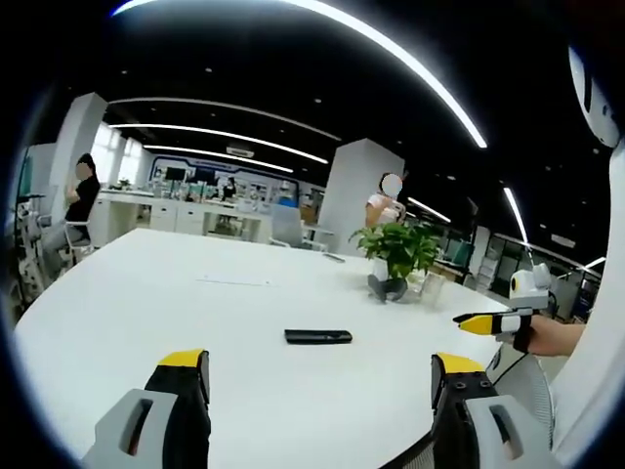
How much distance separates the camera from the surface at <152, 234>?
about 0.77 meters
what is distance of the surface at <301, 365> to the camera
about 0.33 meters
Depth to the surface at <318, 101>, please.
about 1.83 meters
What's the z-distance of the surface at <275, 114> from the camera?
about 2.21 meters
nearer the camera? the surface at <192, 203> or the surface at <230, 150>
the surface at <192, 203>
